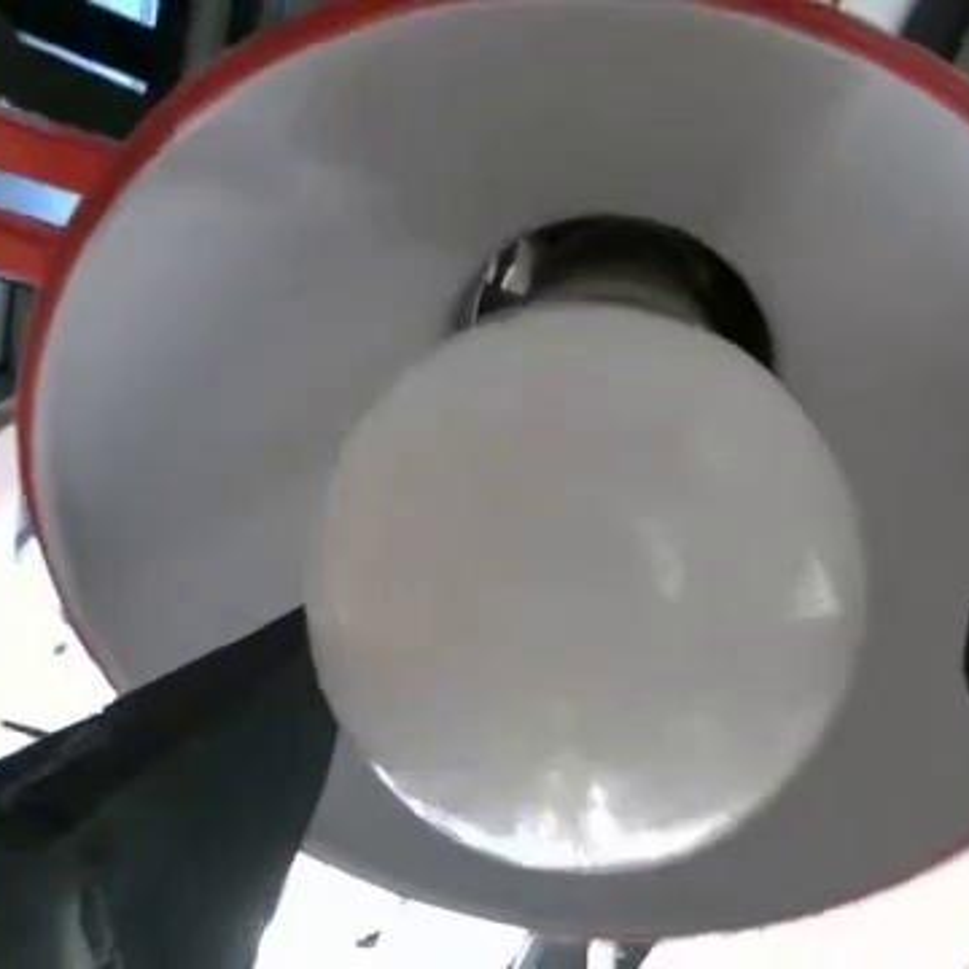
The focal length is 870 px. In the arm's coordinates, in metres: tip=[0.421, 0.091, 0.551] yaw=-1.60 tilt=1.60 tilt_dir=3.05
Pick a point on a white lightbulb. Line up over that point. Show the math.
White lightbulb: pixel (593, 593)
Going straight down, the gripper lands: left of the image
Offset right in the image: about 0.015 m
Offset up in the image: about 0.021 m
Image right, in the arm's axes = (cos(yaw), sin(yaw)) = (cos(-1.60), sin(-1.60)) = (-0.029, -1.000)
Image up, in the arm's axes = (-sin(yaw), cos(yaw)) = (1.000, -0.029)
Move = offset right * image right + offset up * image up = 0.015 * (-0.029, -1.000) + 0.021 * (1.000, -0.029) = (0.021, -0.016) m
Target = tip + move = (0.421, 0.091) + (0.021, -0.016) = (0.442, 0.075) m
Distance to move = sqrt(0.021^2 + (-0.016)^2) = 0.026 m
Lined up to begin with (within 0.02 m)? 0.026 >= 0.02, so no
